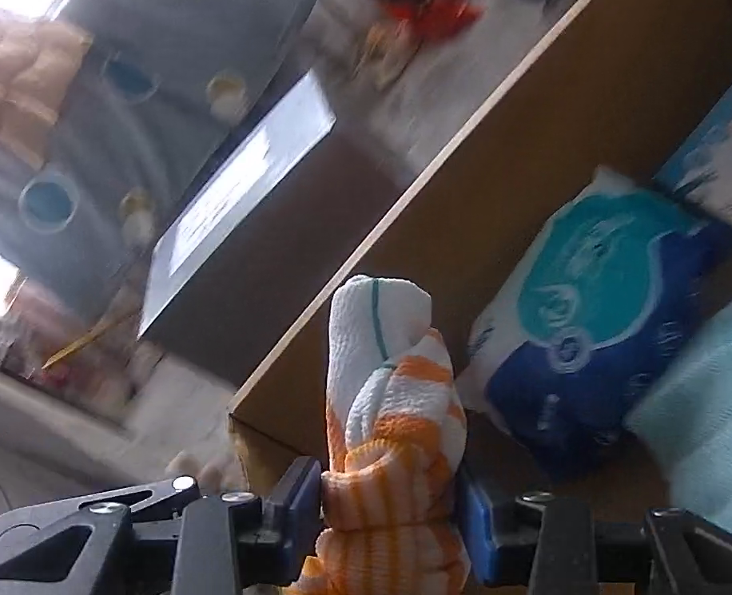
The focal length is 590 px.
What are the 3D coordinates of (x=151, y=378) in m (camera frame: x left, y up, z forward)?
(0.842, -0.311, 2.229)

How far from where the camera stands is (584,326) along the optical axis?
0.248 meters

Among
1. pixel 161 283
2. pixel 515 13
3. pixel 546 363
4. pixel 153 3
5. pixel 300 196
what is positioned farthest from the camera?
pixel 153 3

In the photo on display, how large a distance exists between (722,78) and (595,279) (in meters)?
0.156

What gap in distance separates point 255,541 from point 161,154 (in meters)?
2.318

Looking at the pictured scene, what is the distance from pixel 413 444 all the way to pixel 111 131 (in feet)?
7.511

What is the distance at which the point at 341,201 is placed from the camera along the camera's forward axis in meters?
1.013

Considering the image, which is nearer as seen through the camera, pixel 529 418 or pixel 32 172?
pixel 529 418

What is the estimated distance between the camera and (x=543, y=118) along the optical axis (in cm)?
26.1

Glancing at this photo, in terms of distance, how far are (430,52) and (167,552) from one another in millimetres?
1997

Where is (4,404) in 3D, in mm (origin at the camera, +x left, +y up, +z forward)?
(814, -229, 1152)

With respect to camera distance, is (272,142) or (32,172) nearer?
(272,142)

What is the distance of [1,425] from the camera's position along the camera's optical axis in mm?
1163

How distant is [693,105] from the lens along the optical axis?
28.0 centimetres

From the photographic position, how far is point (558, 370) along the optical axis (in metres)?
0.249

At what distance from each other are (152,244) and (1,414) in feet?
4.134

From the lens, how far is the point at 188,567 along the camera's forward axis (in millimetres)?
69

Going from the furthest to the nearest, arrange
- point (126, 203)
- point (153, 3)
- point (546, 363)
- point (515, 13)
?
point (126, 203) → point (153, 3) → point (515, 13) → point (546, 363)

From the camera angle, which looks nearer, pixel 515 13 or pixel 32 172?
pixel 515 13

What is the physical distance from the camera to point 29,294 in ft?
7.413

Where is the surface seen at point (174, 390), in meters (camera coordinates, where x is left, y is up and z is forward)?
(0.676, -0.321, 2.021)

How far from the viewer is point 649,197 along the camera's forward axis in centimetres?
26.6

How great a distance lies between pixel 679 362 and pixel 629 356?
2.4 centimetres
